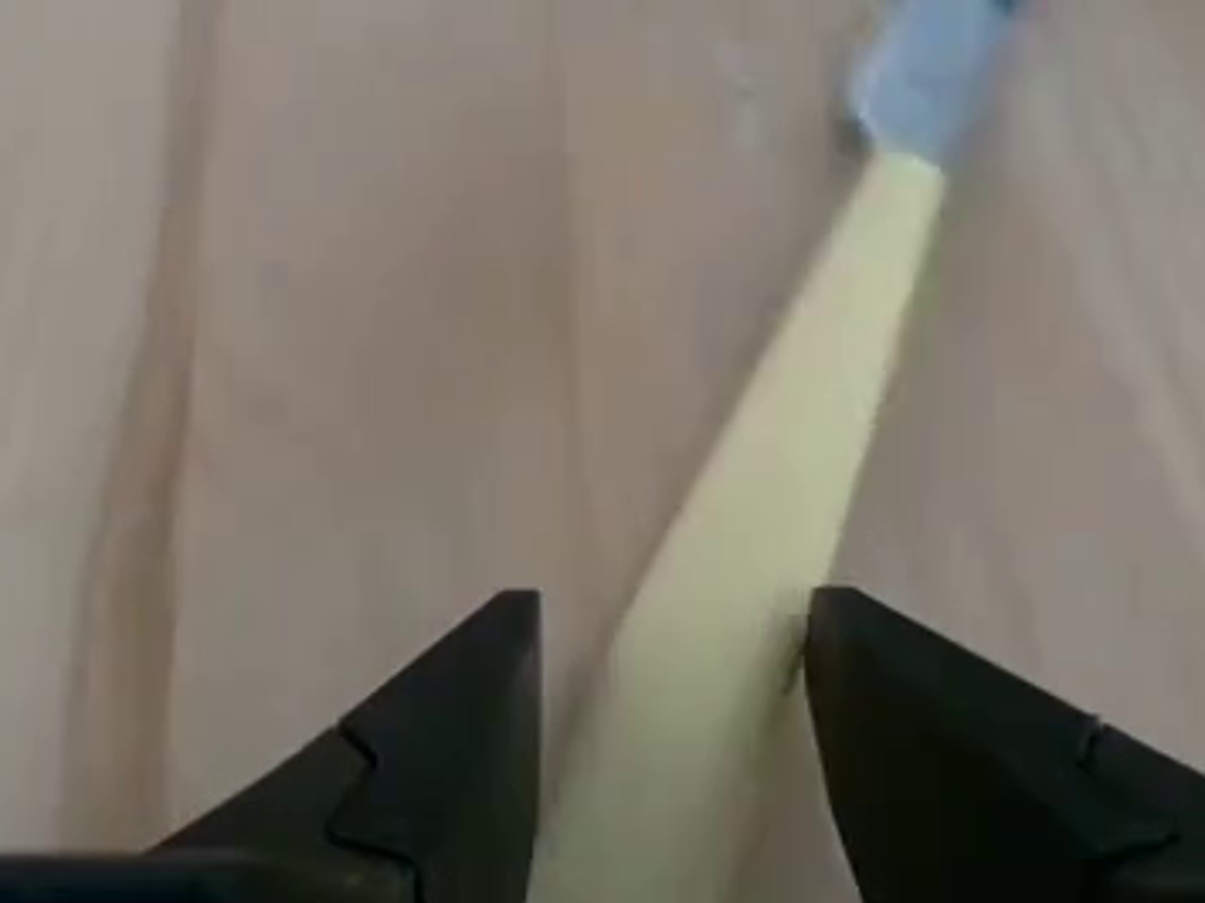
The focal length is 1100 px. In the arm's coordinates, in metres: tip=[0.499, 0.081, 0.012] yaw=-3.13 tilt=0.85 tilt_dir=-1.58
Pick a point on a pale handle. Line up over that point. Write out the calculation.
Pale handle: pixel (738, 592)
Going straight down, the gripper lands at: (664, 654)
Error right in the picture ~ 0.009 m
Error up in the picture ~ 0.007 m
Picture right, in the arm's axes = (cos(yaw), sin(yaw)) = (cos(-3.13), sin(-3.13)) = (-1.000, -0.012)
Picture up, in the arm's axes = (-sin(yaw), cos(yaw)) = (0.012, -1.000)
Move = error right * picture right + error up * picture up = 0.009 * (-1.000, -0.012) + 0.007 * (0.012, -1.000) = (-0.009, -0.007) m
Target = tip + move = (0.499, 0.081) + (-0.009, -0.007) = (0.490, 0.074) m
Distance to move = sqrt((-0.009)**2 + (-0.007)**2) = 0.011 m
Already lined up (within 0.02 m)? 0.011 < 0.02, so yes
